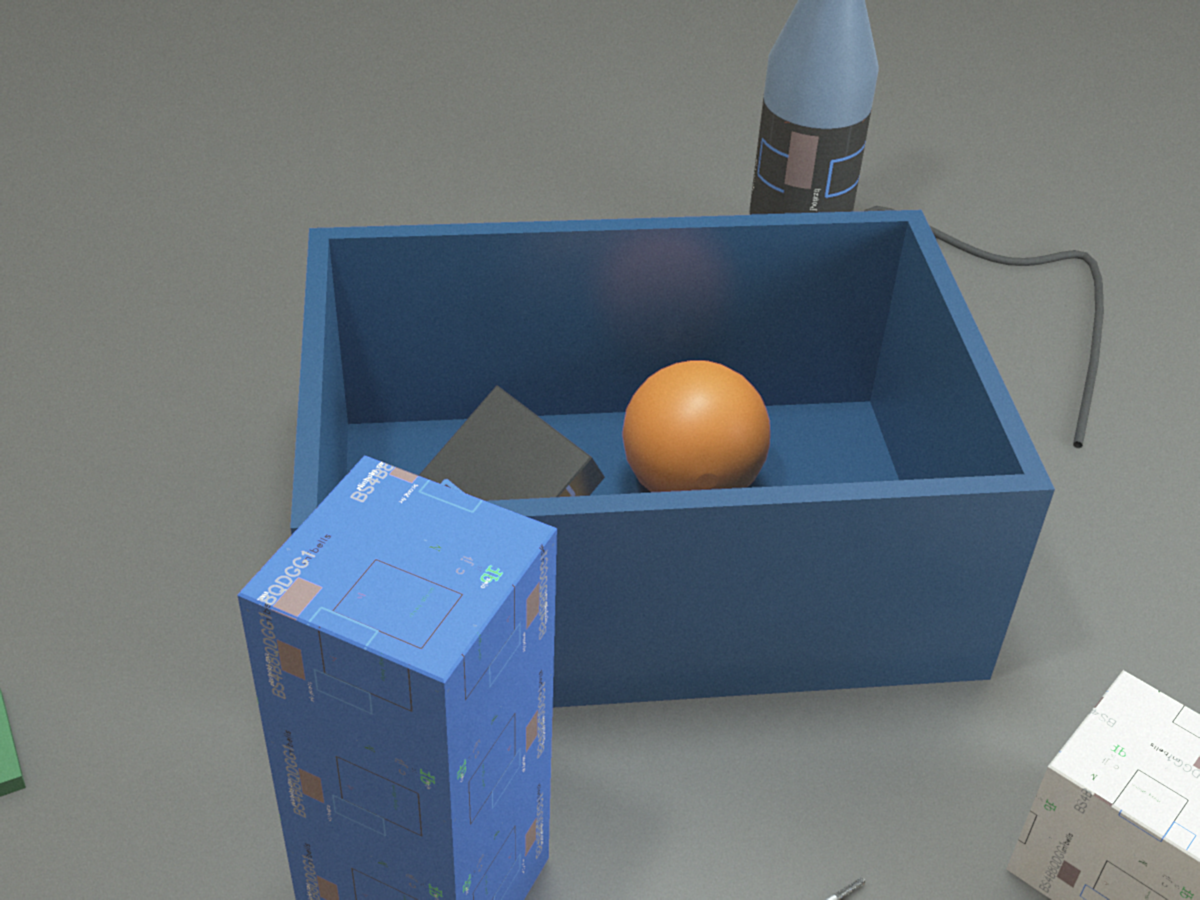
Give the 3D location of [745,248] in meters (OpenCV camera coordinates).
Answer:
(0.072, -0.099, 0.730)

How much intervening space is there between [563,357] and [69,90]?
48.0 cm

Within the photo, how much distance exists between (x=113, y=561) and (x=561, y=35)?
1.910 ft

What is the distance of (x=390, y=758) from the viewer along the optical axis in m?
0.46

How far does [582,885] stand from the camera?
1.930ft

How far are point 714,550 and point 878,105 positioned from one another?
1.840ft

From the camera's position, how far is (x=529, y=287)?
73.2 cm

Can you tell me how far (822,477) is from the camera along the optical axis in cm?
76.3

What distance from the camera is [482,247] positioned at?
713 mm

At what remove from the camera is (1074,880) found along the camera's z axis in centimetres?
57.5

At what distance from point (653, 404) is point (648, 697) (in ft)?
0.46

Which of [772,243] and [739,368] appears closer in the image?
[772,243]

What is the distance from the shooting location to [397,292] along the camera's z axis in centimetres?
72.6

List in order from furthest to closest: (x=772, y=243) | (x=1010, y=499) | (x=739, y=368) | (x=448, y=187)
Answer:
(x=448, y=187), (x=739, y=368), (x=772, y=243), (x=1010, y=499)

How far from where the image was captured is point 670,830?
0.61m

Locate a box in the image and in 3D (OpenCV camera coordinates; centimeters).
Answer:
(408, 691), at (-5.6, 7.0, 43.3)

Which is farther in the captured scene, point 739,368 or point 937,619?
point 739,368

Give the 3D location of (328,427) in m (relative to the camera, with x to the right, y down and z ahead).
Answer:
(-0.118, -0.010, 0.646)
